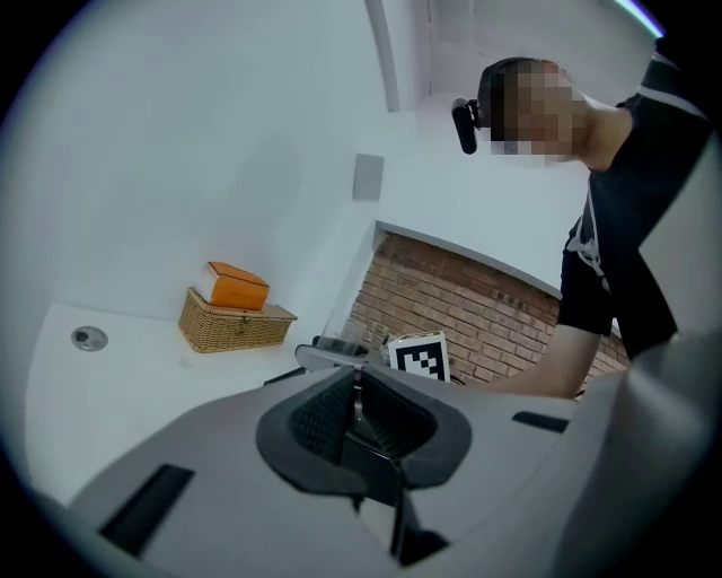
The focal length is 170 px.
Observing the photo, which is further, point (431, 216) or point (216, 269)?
point (431, 216)

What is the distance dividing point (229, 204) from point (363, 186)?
609 millimetres

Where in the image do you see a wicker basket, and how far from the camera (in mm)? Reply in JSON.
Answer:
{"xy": [234, 323], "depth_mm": 315}

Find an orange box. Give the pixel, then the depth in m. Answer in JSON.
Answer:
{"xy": [234, 285], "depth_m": 0.310}

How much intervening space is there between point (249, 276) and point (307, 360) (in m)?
0.295

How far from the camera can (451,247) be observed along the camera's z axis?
2.446ft

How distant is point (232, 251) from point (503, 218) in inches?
42.95

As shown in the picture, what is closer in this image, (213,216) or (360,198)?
(213,216)

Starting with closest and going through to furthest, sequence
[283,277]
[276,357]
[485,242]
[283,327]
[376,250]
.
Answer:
[276,357] < [283,327] < [283,277] < [485,242] < [376,250]

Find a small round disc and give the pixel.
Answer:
[87,335]

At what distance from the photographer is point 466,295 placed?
0.775 m

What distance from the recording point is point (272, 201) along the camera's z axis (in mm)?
418

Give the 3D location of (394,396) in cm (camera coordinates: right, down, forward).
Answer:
(1.6, 5.2, 7.3)

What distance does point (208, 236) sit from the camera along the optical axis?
293 millimetres

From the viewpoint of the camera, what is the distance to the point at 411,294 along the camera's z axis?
2.766 feet

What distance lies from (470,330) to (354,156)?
990mm

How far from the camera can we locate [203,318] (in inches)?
9.85

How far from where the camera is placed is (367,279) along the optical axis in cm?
91.2

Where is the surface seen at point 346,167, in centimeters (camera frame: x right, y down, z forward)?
(-6.3, -52.9, 65.5)

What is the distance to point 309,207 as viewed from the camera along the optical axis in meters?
0.567
